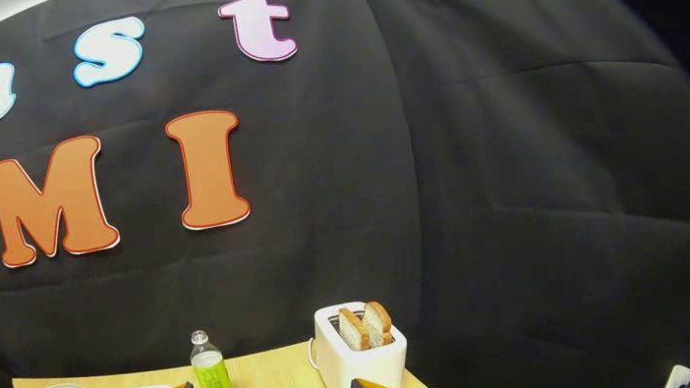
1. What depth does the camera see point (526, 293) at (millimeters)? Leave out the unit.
623
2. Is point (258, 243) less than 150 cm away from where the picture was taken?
yes
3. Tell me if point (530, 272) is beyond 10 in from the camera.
yes
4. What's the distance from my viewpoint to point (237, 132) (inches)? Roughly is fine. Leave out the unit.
28
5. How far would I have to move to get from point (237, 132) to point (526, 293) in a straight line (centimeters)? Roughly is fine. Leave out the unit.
81
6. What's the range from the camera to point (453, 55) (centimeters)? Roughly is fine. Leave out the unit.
74
